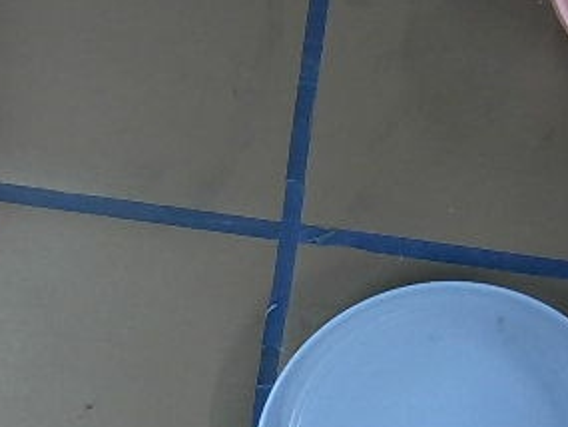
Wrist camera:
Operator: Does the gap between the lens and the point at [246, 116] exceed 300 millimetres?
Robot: yep
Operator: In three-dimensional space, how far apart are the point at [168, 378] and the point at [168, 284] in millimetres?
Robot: 52 millimetres
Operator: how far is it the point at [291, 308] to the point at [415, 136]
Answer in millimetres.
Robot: 111 millimetres
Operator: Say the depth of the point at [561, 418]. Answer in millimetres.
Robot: 494 millimetres
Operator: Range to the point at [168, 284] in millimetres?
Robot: 493 millimetres
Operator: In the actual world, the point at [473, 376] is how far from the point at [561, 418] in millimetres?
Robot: 52 millimetres
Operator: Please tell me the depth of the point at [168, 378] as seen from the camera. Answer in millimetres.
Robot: 498 millimetres
